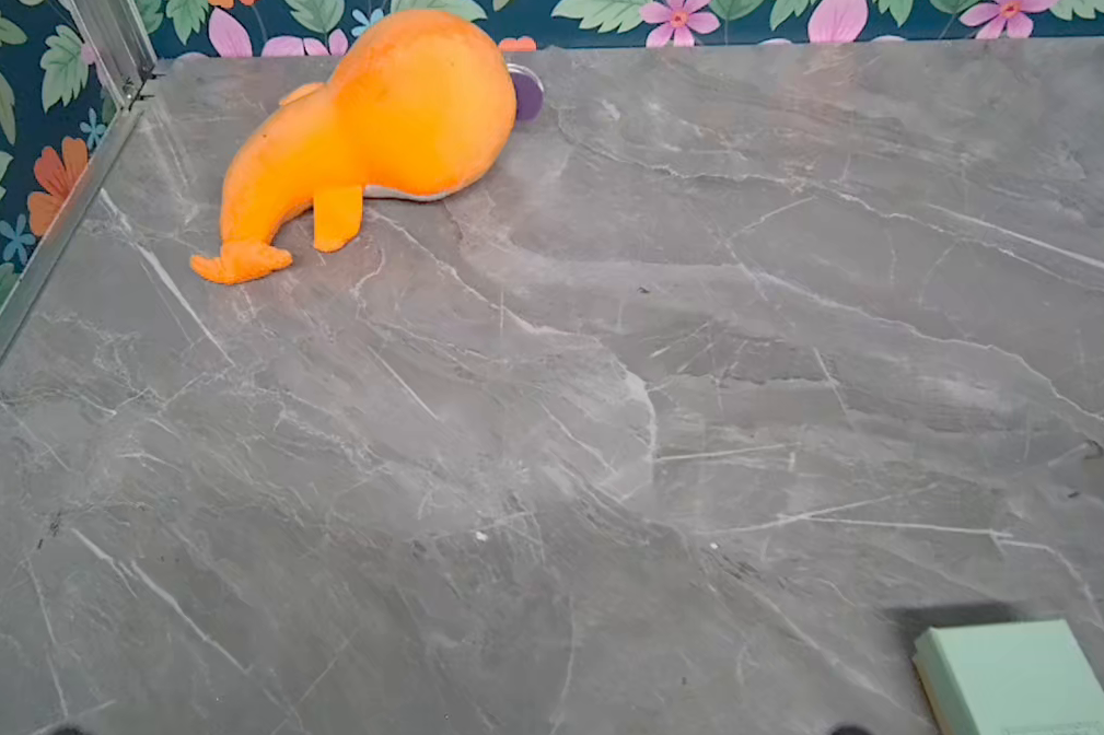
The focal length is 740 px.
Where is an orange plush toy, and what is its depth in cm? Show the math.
Position in the image: (399, 132)
Edge pixels: (207, 279), (495, 45)
Apparent size = √((495 - 207)² + (279 - 45)²) = 371 px
Real size ≈ 21.9 cm
Depth = focal length × real size / apparent size = 740 × 21.9 / 371 = 43.7 cm
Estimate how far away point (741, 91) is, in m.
0.54
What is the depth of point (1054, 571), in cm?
31.9
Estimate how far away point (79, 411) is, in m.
0.41
